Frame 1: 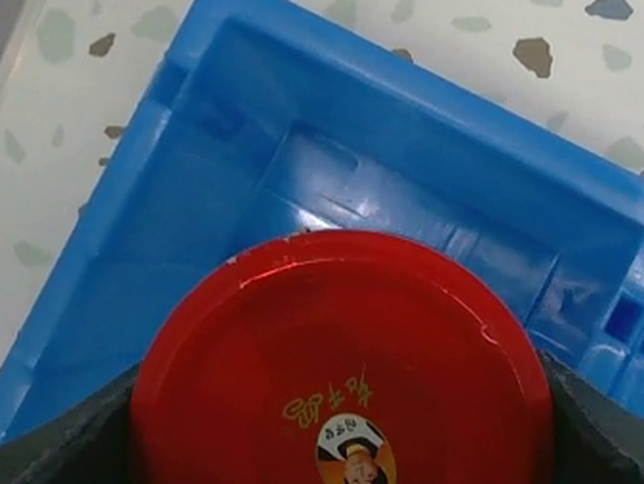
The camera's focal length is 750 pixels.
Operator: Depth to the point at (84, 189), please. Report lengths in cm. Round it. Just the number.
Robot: 33
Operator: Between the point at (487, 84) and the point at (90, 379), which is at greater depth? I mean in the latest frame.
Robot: point at (487, 84)
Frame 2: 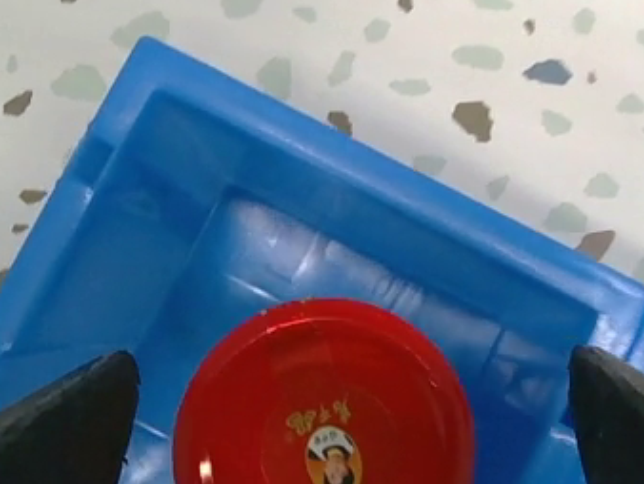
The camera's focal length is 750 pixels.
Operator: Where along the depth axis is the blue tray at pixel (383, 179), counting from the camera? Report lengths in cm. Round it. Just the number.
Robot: 19
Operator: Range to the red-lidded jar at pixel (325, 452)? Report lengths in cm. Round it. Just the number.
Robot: 16
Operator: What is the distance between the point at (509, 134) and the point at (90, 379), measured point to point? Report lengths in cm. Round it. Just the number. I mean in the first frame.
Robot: 15
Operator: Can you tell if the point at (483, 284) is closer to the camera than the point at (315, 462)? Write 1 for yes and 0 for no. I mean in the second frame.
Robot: 0
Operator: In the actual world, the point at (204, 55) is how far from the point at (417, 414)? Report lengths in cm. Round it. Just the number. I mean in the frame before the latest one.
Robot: 14
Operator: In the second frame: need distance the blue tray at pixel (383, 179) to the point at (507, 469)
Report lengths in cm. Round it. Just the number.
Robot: 9
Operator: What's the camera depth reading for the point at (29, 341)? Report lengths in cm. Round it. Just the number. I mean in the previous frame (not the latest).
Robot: 21
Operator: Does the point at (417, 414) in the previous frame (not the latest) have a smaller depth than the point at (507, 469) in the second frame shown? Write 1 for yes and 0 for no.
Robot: 1
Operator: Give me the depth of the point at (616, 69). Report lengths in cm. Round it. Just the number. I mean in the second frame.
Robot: 31
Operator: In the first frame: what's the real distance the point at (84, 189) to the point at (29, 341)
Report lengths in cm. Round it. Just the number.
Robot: 13
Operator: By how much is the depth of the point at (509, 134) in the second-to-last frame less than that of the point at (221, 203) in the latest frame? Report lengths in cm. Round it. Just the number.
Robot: 11
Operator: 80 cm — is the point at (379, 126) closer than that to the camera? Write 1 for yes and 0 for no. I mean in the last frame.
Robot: 1
